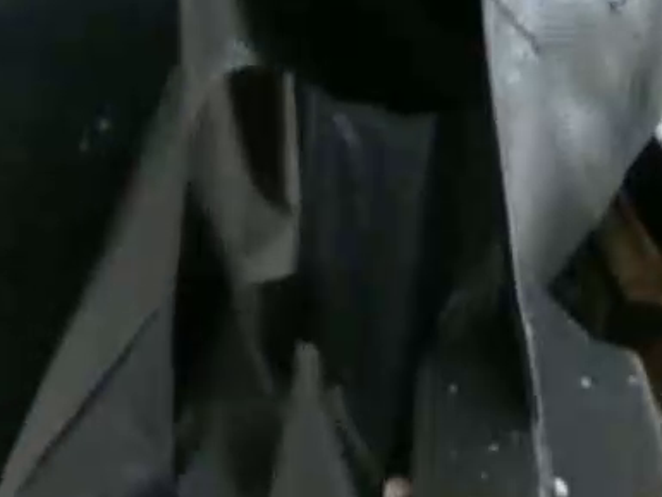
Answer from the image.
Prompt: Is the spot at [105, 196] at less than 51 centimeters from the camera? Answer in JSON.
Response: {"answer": true}

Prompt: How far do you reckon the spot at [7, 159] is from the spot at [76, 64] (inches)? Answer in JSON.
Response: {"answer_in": 1.1}

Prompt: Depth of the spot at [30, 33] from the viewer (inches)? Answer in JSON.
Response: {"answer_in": 9.4}

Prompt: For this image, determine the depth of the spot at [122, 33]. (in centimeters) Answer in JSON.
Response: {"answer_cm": 24.6}

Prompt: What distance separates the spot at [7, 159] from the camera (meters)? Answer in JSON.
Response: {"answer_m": 0.245}

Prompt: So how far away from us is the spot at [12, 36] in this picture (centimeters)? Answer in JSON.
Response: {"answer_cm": 23.8}

